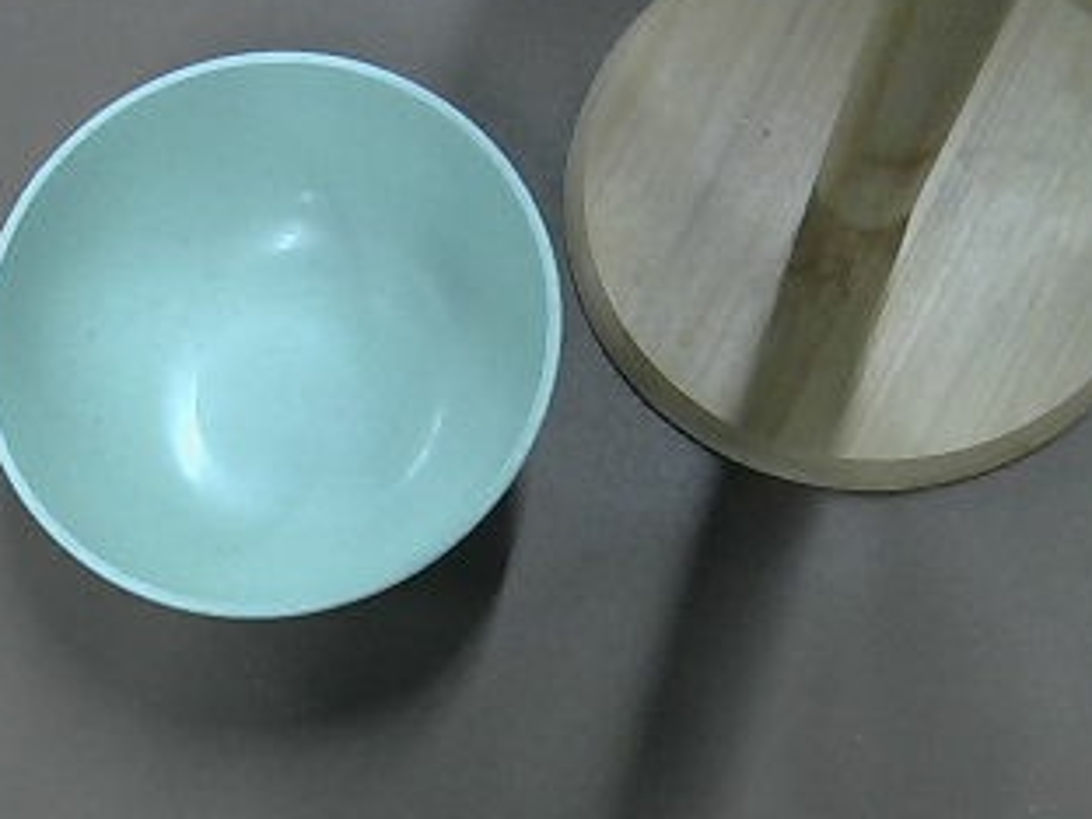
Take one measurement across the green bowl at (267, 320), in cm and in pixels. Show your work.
Actual size ≈ 13.1 cm
Edges: (267, 54), (267, 614)
Size in the image = 614 - 54 = 560 px
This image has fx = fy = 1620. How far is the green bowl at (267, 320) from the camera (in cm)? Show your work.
Depth = focal length * actual size / size in the image = 1620 * 13.1 / 560 = 37.9 cm
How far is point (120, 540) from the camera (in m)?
0.373
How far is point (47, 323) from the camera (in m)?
0.386
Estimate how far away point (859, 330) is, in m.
0.391
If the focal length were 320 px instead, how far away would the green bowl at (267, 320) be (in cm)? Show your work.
Depth = focal length * actual size / size in the image = 320 * 13.1 / 560 = 7.5 cm
